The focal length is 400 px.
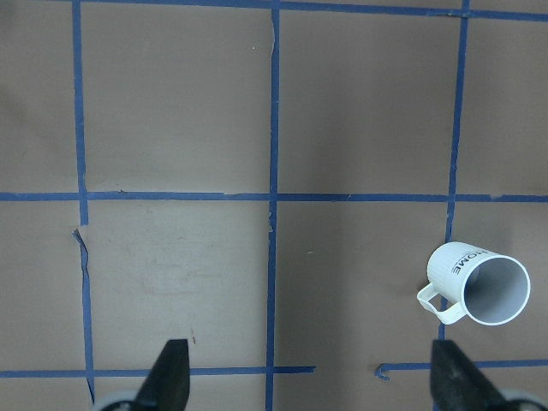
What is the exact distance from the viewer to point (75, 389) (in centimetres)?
53.2

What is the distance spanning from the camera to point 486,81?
52.2cm

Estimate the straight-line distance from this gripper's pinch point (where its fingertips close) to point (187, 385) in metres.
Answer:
0.048

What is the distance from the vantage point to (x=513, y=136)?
534mm

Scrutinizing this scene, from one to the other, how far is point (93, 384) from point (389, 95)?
1.801 ft

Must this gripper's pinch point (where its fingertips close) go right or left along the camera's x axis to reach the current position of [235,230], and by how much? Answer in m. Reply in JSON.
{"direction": "left", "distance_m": 0.065}

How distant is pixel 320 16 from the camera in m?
0.498

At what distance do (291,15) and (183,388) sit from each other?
18.51 inches

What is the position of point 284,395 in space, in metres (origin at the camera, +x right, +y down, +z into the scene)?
(0.012, 0.262, 0.553)

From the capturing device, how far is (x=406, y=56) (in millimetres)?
511

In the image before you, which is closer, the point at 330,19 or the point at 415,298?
the point at 330,19

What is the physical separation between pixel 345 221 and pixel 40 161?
15.57 inches

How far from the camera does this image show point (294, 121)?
1.675 ft

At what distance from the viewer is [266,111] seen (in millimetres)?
507

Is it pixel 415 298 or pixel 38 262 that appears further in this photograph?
pixel 415 298

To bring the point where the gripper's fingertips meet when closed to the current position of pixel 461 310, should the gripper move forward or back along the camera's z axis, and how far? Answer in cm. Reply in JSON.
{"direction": "forward", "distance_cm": 30.0}

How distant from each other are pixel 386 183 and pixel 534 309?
0.288 meters

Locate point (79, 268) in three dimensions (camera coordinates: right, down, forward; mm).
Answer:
(-255, 79, 513)

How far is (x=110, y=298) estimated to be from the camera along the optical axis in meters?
0.520

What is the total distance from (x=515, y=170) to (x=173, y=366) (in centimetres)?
55.7

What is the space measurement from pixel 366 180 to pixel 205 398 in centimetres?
37.0

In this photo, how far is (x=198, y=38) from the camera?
491 mm

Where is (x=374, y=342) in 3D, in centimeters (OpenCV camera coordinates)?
(13.7, 18.9, 55.4)

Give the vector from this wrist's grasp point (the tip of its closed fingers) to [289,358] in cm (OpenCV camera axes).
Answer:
(0.6, 15.1, 38.7)

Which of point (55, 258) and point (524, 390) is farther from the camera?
point (524, 390)
